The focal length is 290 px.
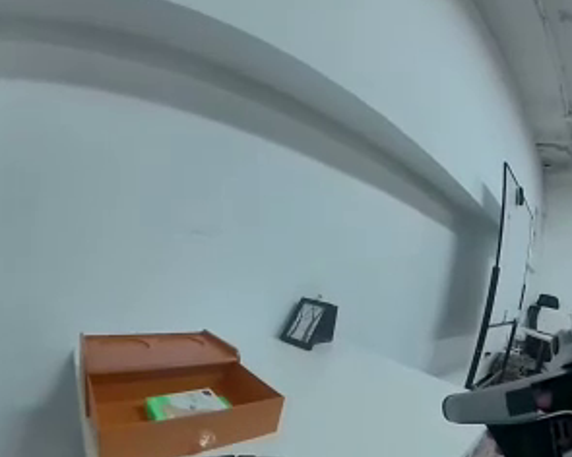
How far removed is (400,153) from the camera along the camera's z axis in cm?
137.7

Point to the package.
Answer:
(185,399)

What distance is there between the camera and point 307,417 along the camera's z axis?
1.463ft

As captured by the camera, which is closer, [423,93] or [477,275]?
[423,93]

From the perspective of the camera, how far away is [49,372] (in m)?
0.503

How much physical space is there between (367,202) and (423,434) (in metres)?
0.989

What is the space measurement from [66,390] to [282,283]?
0.727m

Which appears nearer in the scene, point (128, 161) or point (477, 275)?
point (128, 161)

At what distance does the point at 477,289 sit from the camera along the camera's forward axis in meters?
2.467

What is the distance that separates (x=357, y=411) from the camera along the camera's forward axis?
491 mm

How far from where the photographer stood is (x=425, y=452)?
14.51 inches

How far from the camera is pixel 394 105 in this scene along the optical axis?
115.2 centimetres

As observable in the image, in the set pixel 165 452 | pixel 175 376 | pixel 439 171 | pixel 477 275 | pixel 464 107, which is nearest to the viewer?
pixel 165 452

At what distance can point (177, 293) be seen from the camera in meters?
0.739

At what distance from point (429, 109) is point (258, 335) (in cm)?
128.3

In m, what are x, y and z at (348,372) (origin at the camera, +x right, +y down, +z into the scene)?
(0.173, 0.365, 0.698)

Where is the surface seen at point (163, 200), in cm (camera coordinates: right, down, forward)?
(-30.9, -8.3, 73.2)

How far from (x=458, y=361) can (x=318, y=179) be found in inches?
90.11
